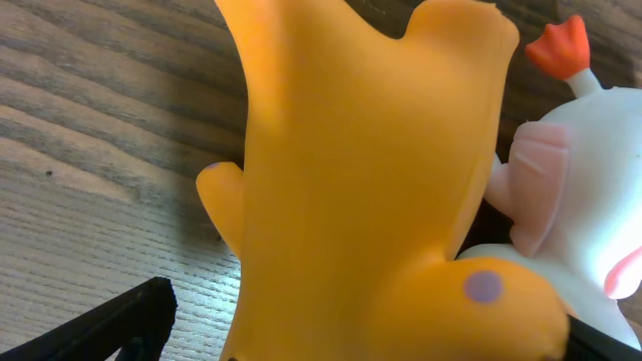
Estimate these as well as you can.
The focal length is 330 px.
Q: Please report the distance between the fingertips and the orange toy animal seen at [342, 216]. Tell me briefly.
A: That's about 3.3 centimeters.
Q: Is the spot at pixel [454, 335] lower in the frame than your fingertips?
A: Yes.
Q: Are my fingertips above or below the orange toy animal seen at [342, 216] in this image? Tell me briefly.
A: The fingertips appear below the orange toy animal seen at [342, 216] in the image.
